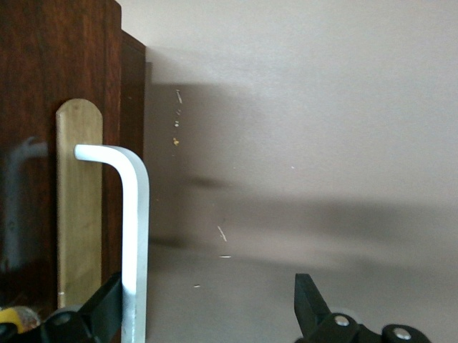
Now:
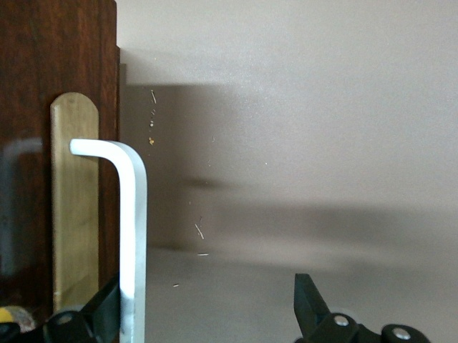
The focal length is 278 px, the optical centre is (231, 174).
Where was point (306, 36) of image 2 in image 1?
[339, 37]
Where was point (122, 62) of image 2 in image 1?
[147, 61]
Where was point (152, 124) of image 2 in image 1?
[176, 124]
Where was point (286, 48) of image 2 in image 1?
[317, 50]
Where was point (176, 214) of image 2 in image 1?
[199, 215]
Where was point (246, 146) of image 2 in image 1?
[272, 149]
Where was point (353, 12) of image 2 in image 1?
[390, 12]
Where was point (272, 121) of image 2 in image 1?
[300, 124]
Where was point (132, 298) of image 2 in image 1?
moved
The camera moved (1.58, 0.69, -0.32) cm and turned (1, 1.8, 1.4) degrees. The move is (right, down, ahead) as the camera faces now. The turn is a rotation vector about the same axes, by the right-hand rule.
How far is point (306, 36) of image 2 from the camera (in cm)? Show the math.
Match in image 1: (339, 37)
Lens distortion: small
With the camera's turn undone = (339, 37) rotated by (-1, -1.8, -1.4) degrees = (325, 42)
Disparity in x = 325 - 306 = 19 px
Pixels from centre = 325 - 231 = 94 px
Depth = (focal length * move right - pixels from centre * move ahead) / disparity = (278 * 1.58 - 94 * (-0.32)) / 19 = (439.24 - (-30.08)) / 19 = 469.32 / 19 = 24.7 cm
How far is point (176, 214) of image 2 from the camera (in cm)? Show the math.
Match in image 1: (199, 215)
Lens distortion: small
With the camera's turn undone = (199, 215) rotated by (-1, -1.8, -1.4) degrees = (191, 221)
Disparity in x = 191 - 176 = 15 px
Pixels from centre = 191 - 231 = -40 px
Depth = (focal length * move right - pixels from centre * move ahead) / disparity = (278 * 1.58 - (-40) * (-0.32)) / 15 = (439.24 - 12.8) / 15 = 426.44 / 15 = 28.4 cm
